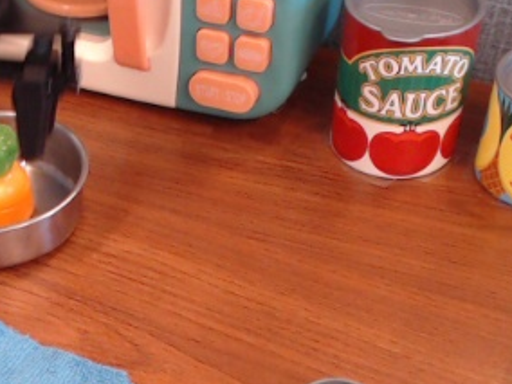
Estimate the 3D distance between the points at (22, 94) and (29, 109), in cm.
0.7
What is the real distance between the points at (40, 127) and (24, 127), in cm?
0.8
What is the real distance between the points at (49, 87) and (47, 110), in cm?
1.1
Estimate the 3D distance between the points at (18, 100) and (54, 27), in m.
0.035
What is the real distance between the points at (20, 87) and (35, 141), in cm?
2.8
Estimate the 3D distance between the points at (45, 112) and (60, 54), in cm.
2.6
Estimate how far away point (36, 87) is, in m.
0.473
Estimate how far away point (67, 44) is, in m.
0.470
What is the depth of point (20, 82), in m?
0.473
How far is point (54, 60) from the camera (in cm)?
48.1
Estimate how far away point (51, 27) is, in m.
0.465
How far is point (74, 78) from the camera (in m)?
0.478
